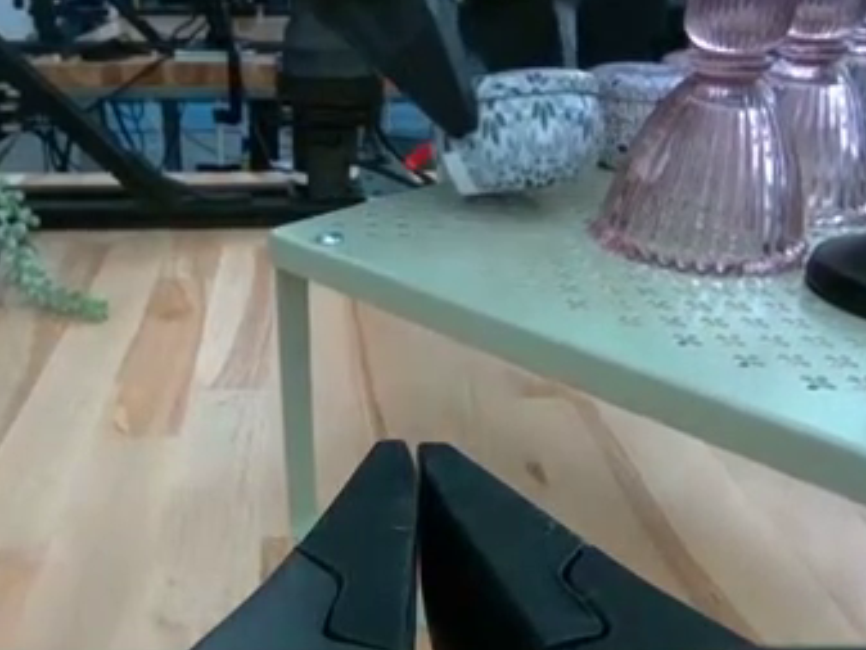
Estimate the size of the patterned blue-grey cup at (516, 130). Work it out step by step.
Actual size ≈ 4.7 cm
Edge pixels: (467, 135), (603, 123)
Apparent size = √((603 − 467)² + (135 − 123)²) = 137 px
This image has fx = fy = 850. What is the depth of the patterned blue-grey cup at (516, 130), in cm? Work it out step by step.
Distance = focal length × actual size / apparent size = 850 × 4.7 / 137 = 29.2 cm
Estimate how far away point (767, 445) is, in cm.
18.0
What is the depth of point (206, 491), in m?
0.383
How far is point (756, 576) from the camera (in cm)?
33.4
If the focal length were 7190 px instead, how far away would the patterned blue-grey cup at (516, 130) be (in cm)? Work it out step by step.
Distance = focal length × actual size / apparent size = 7190 × 4.7 / 137 = 246.7 cm
